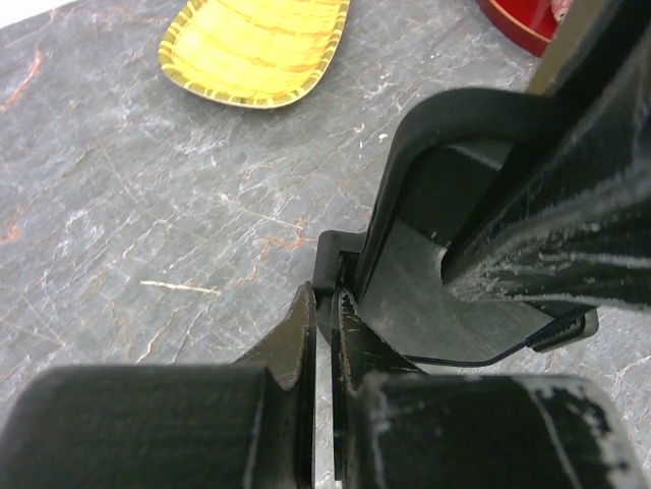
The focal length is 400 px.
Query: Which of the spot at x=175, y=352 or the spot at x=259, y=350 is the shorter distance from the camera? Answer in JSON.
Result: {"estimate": "spot at x=259, y=350"}
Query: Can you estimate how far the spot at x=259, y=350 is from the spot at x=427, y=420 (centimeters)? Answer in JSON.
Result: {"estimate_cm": 6.2}
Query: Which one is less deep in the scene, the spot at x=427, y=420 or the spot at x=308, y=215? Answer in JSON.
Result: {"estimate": "spot at x=427, y=420"}
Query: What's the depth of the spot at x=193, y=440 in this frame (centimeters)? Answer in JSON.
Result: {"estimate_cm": 3.0}
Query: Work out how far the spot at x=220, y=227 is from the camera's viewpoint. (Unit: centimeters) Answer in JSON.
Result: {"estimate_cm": 35.3}
